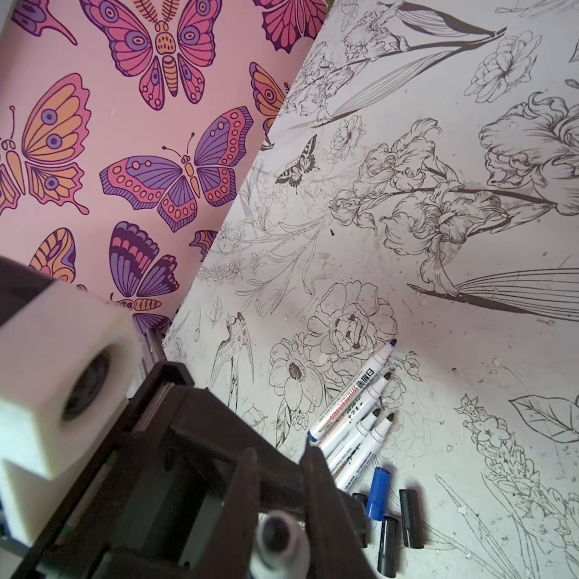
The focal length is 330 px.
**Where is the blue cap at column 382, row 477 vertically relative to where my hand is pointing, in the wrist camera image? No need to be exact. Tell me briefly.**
You need 17 centimeters down.

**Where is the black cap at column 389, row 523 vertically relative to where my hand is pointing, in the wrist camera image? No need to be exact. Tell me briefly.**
You need 18 centimeters down.

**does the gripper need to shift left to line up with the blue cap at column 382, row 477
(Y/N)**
N.

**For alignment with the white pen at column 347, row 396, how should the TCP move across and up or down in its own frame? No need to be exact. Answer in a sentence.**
It's 7 centimeters right and 14 centimeters down in the gripper's frame.

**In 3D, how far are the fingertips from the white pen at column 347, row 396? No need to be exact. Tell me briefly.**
I'd put it at 23 centimeters.

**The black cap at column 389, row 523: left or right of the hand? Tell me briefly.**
Right.

